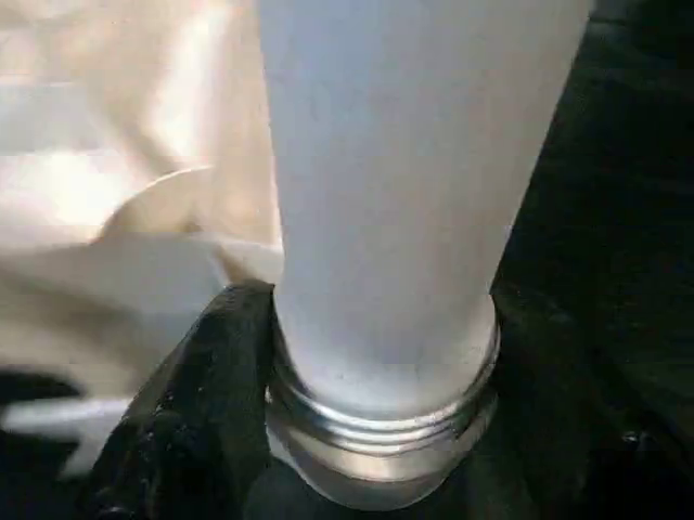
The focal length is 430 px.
Pixel 536,272 is it farther from camera than pixel 548,169?
[a] Yes
[b] No
Answer: b
Tell me the distance from the viewpoint to pixel 587,307.
[a] 0.183 metres
[b] 0.086 metres
Answer: a
What's the range from the camera to pixel 452,62?
[a] 0.050 metres
[b] 0.026 metres
Answer: a
